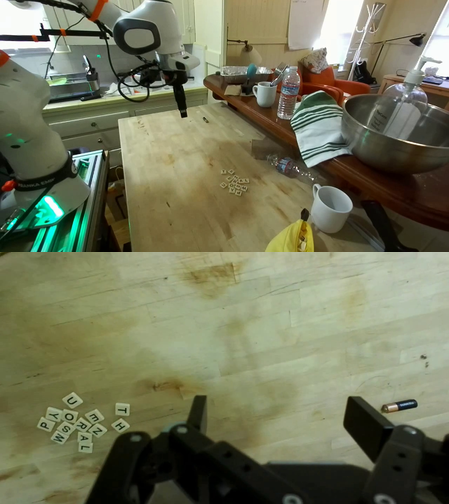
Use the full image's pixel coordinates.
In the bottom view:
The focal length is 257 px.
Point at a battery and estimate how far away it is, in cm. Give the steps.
Location: (399, 406)
Opposite edges: (381, 409), (417, 402)
Size in pixels = sqrt((417 - 381)^2 + (409 - 402)^2) = 37 px
Real size ≈ 5.5 cm
Distance from the camera = focal length * real size / size in pixels = 257 * 5.5 / 37 = 38.2 cm
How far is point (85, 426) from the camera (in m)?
0.365
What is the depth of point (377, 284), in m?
0.321
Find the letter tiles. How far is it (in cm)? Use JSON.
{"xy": [70, 415], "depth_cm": 35.5}
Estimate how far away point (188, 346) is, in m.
0.333
